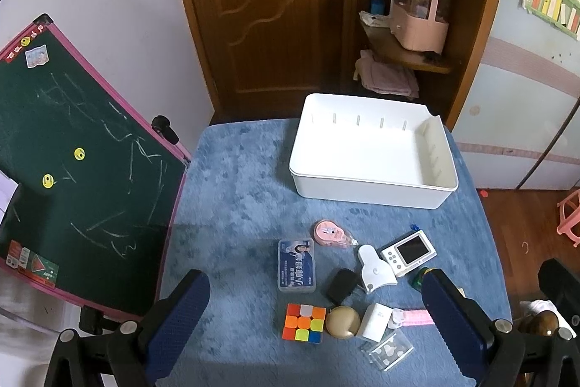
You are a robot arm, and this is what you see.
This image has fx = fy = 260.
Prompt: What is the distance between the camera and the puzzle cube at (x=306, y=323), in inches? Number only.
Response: 12.7

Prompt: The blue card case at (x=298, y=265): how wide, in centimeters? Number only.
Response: 5.8

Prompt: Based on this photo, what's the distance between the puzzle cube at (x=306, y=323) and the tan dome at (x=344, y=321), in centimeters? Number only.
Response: 6.3

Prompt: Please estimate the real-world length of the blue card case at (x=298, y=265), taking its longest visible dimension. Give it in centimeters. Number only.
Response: 8.4

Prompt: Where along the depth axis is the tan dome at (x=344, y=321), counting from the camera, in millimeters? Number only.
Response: 350

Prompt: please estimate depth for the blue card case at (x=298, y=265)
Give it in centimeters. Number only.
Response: 38.8

